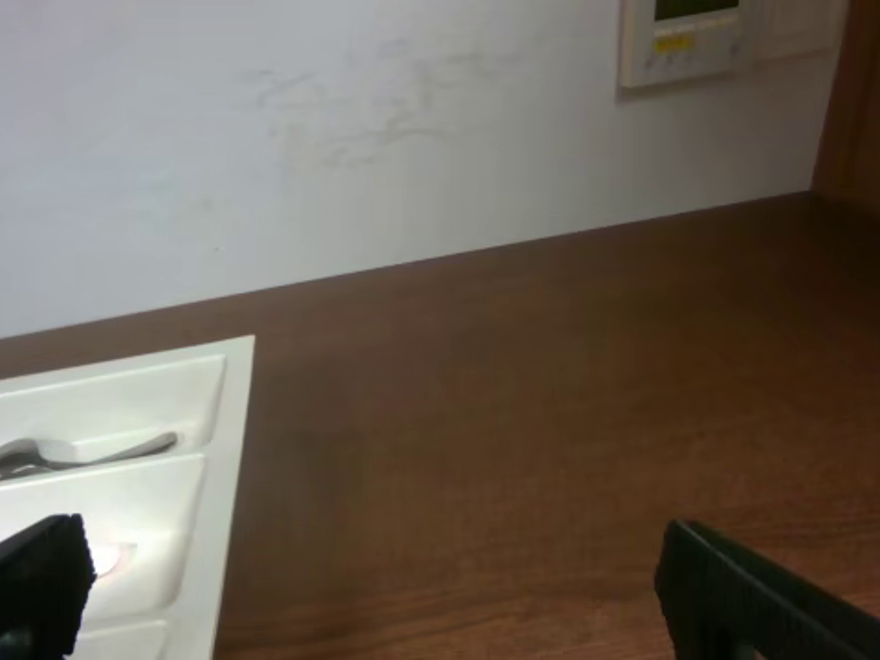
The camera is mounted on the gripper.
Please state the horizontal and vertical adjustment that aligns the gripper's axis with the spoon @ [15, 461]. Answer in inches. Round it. left 9 inches, then down 7 inches
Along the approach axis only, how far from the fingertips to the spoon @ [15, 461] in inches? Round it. 10 inches
